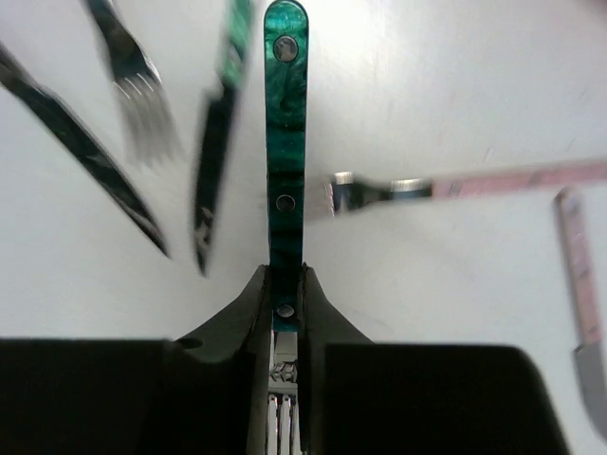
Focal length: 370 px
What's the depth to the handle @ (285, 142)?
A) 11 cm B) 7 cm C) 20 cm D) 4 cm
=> A)
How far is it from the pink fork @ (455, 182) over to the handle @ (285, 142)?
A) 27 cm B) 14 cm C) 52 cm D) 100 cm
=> B)
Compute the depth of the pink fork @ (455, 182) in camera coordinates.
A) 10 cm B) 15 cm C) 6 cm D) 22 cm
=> D)
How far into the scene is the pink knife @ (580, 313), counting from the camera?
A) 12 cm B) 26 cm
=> B)
